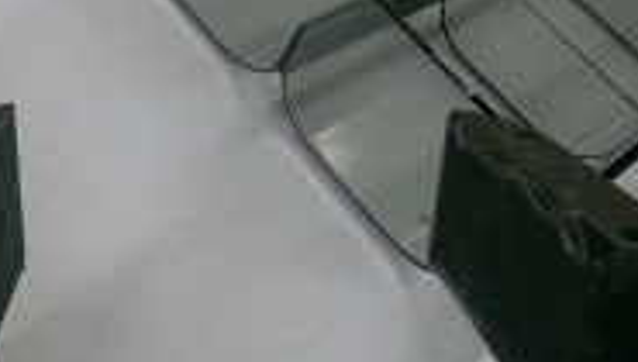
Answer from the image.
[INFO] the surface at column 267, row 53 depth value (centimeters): 17.3
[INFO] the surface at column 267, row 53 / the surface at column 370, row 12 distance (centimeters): 3.6
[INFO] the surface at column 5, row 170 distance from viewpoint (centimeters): 9.6
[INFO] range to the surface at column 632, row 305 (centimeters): 8.0
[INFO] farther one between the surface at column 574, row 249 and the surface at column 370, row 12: surface at column 370, row 12
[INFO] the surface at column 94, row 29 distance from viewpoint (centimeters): 17.2
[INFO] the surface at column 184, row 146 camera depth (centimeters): 16.5
